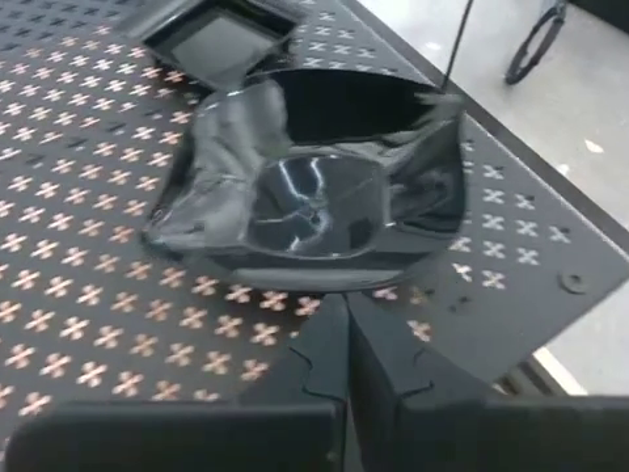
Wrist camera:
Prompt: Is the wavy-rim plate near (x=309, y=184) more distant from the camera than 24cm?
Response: no

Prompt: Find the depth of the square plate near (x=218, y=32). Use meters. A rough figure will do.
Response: 0.20m.

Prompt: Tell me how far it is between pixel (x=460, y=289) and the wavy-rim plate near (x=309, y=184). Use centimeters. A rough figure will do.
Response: I get 6cm.

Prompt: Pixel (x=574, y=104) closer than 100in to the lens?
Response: yes

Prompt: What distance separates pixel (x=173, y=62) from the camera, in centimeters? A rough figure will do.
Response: 18cm, roughly.

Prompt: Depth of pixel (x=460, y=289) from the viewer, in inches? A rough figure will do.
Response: Estimated at 5in.

